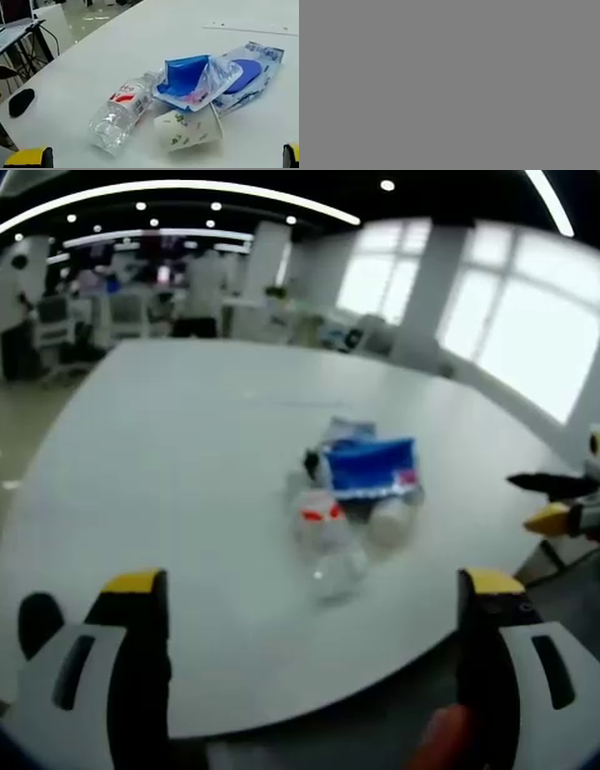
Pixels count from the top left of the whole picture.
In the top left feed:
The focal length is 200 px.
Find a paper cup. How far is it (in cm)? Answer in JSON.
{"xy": [187, 128], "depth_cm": 24.0}
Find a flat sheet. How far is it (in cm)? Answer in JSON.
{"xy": [248, 28], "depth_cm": 54.6}
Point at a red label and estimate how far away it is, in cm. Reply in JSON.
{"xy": [125, 97], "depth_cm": 30.8}
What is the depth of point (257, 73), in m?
0.359
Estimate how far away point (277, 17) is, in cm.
57.4
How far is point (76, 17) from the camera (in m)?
3.990
